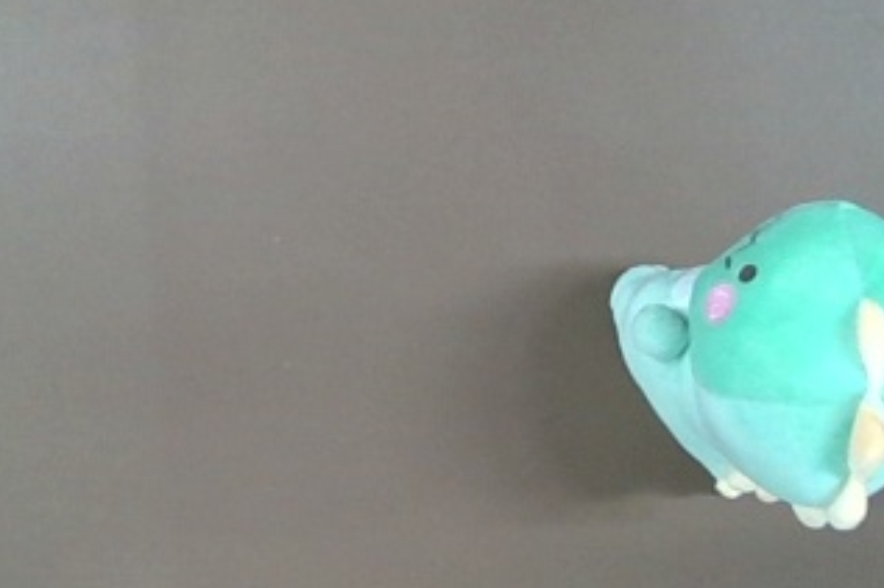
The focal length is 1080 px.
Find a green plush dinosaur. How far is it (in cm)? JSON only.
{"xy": [798, 360], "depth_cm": 41.6}
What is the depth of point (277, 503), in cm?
61.1
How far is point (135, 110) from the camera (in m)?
0.59
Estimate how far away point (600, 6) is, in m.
0.58
